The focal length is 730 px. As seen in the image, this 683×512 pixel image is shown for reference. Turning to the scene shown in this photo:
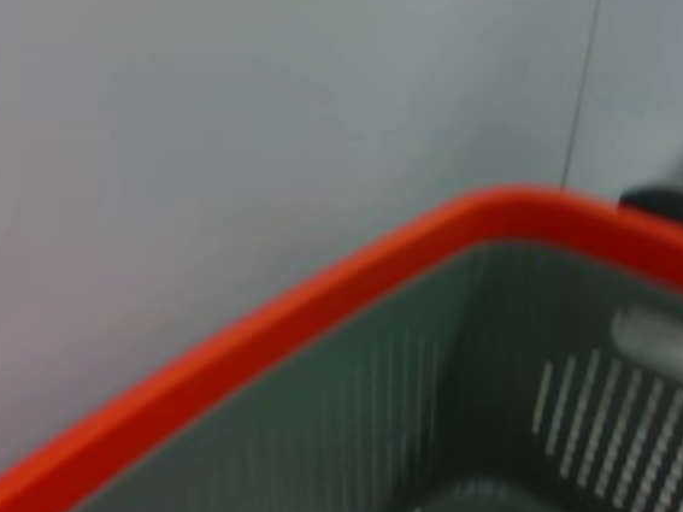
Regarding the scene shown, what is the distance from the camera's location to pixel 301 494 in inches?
13.03

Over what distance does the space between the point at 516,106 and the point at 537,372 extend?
5.57 inches

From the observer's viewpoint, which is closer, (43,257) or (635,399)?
(43,257)

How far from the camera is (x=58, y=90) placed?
0.204 meters

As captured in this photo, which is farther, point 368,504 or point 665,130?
point 665,130

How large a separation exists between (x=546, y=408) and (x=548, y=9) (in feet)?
0.675

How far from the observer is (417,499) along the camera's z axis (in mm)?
414

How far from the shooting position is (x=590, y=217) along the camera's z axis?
0.325 meters

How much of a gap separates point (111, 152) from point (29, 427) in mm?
98

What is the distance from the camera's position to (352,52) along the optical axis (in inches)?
11.24

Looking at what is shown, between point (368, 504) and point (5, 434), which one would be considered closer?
point (5, 434)

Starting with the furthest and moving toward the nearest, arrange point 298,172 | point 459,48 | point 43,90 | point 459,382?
point 459,382
point 459,48
point 298,172
point 43,90

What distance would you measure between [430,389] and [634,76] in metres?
0.276

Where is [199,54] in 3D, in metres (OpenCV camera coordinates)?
(-0.045, -0.064, 0.233)

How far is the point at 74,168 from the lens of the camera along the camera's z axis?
218 mm

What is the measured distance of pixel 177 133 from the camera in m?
0.240

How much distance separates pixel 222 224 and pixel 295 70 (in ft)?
0.205

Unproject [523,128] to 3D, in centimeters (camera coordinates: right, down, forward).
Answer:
(10.1, -7.1, 41.5)

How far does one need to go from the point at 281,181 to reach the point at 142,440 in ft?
0.356

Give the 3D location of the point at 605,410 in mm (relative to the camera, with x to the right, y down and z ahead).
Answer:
(129, 76, 367)

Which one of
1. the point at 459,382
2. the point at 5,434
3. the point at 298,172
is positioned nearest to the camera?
the point at 5,434

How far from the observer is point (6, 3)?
184mm

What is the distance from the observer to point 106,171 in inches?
8.92
